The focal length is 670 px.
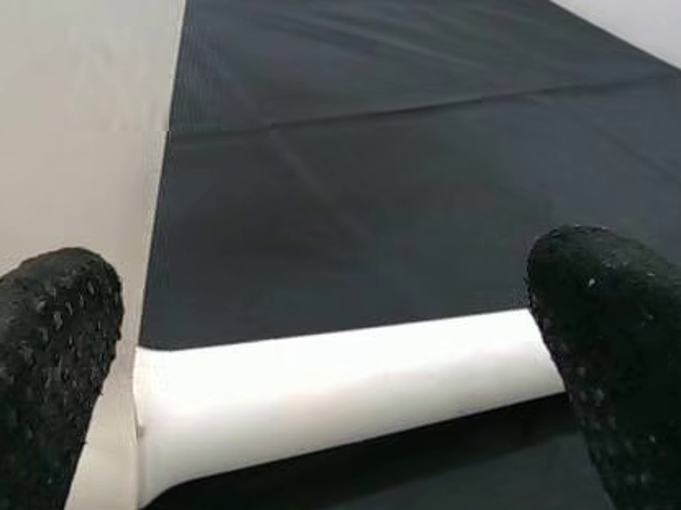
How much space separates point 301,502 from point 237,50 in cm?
34.1

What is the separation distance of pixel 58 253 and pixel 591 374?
72mm

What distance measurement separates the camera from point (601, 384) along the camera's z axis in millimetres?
87

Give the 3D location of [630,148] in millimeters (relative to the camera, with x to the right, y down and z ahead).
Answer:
(199, -74, 477)

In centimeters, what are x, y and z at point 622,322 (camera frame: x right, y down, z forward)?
(3.3, 0.8, 8.3)

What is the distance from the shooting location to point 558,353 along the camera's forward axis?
0.097 m

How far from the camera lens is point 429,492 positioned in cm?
21.3

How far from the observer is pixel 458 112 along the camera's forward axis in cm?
46.2

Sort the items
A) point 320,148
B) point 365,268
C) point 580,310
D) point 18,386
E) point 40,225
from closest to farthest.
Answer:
point 18,386 → point 580,310 → point 40,225 → point 365,268 → point 320,148

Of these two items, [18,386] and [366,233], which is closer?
[18,386]

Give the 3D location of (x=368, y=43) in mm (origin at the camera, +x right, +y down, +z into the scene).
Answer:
(22, -167, 525)

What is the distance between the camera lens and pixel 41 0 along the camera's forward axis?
10.8 centimetres

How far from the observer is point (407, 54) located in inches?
20.68

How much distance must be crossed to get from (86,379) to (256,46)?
1.379 ft

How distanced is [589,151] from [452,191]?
13.8 cm

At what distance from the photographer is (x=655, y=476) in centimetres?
7.8

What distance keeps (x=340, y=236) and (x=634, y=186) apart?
8.56 inches

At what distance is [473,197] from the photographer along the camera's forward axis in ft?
1.217

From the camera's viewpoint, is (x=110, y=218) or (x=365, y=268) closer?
(x=110, y=218)

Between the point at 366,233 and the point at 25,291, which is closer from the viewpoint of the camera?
the point at 25,291

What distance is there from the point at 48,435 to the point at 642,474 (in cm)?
6.6

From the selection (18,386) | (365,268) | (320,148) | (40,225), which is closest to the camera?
(18,386)

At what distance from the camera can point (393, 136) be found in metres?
0.409
